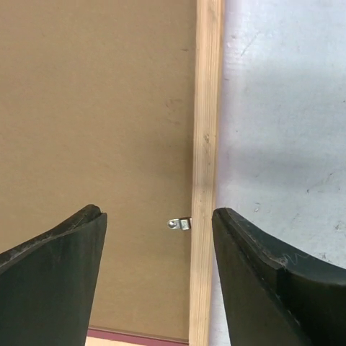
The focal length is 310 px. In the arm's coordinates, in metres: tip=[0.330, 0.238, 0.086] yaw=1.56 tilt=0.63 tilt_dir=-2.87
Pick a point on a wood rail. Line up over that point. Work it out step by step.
Wood rail: at (208, 107)
Spot straight below the gripper: (180, 170)
Gap right in the picture ≈ 0.019 m
Gap up in the picture ≈ 0.044 m
Picture right, in the arm's axes = (cos(yaw), sin(yaw)) = (cos(1.56), sin(1.56)) = (0.011, 1.000)
Picture up, in the arm's axes = (-sin(yaw), cos(yaw)) = (-1.000, 0.011)
Move = gap right · picture right + gap up · picture up = 0.019 · (0.011, 1.000) + 0.044 · (-1.000, 0.011) = (-0.044, 0.019) m
New position = tip + move = (0.330, 0.238) + (-0.044, 0.019) = (0.286, 0.257) m
Distance to move = √((-0.044)² + 0.019²) = 0.048 m
Already lined up (within 0.02 m)? 0.048 ≥ 0.02, so no
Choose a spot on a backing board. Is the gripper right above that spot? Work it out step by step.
Backing board: at (26, 107)
Spot straight below the gripper: (180, 170)
Gap right in the picture ≈ -0.115 m
Gap up in the picture ≈ 0.042 m
Picture right, in the arm's axes = (cos(yaw), sin(yaw)) = (cos(1.56), sin(1.56)) = (0.011, 1.000)
Picture up, in the arm's axes = (-sin(yaw), cos(yaw)) = (-1.000, 0.011)
Move = gap right · picture right + gap up · picture up = -0.115 · (0.011, 1.000) + 0.042 · (-1.000, 0.011) = (-0.043, -0.115) m
New position = tip + move = (0.330, 0.238) + (-0.043, -0.115) = (0.287, 0.123) m
Distance to move = √((-0.043)² + (-0.115)²) = 0.123 m
Lined up (within 0.02 m)? 0.123 ≥ 0.02, so no
